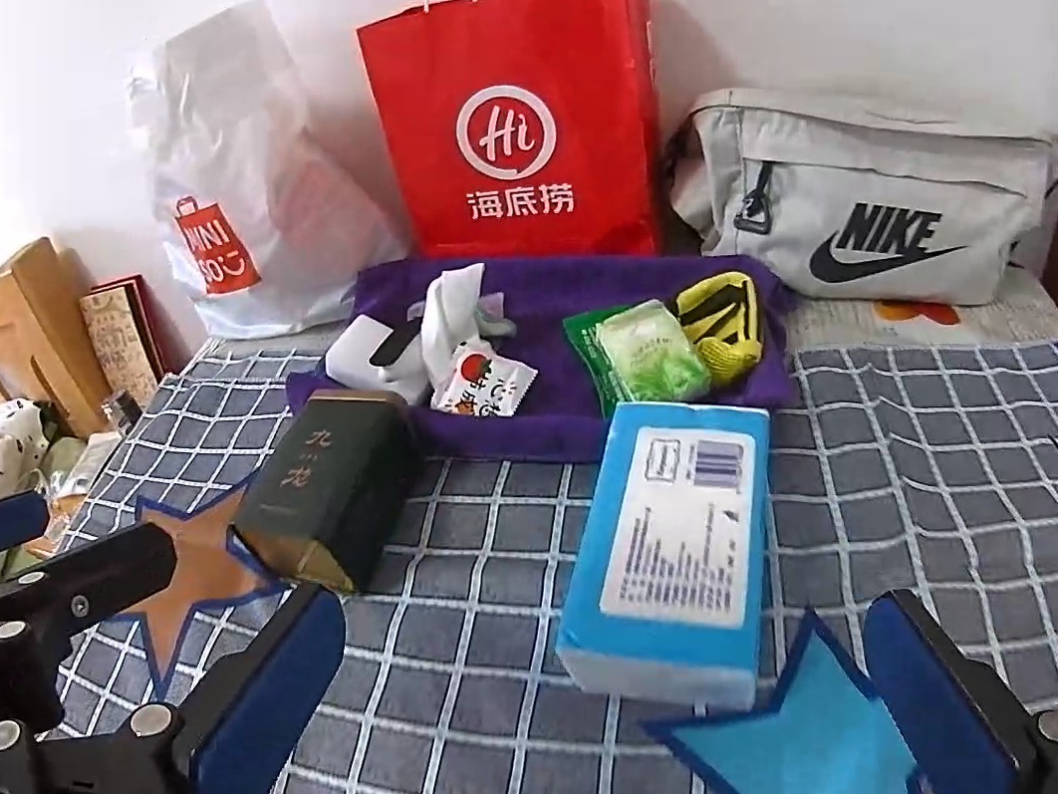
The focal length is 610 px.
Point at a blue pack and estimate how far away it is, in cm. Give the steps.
Pixel: (673, 545)
Endpoints: (579, 544), (767, 561)
Span in the image = √((767 - 579)² + (561 - 544)²) = 189 px
Real span ≈ 9.0 cm
Depth = focal length · real span / span in the image = 610 · 9.0 / 189 = 29.0 cm
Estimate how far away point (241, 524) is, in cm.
31.1
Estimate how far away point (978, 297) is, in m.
0.49
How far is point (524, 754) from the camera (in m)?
0.26
